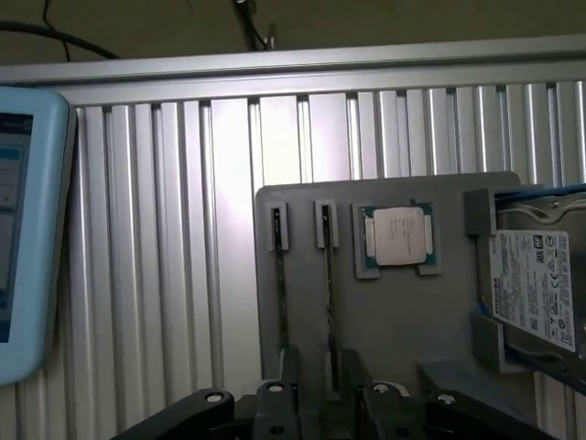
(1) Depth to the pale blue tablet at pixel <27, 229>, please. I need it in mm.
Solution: Roughly 253 millimeters
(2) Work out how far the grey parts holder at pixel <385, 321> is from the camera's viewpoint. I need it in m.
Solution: Roughly 0.279 meters
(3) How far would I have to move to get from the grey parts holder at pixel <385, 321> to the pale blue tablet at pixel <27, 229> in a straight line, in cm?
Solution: Roughly 27.1 centimeters
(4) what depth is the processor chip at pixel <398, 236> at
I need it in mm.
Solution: Roughly 267 millimeters
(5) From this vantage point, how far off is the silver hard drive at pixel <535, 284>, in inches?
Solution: Roughly 8.2 inches
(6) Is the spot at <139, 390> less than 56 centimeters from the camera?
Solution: Yes
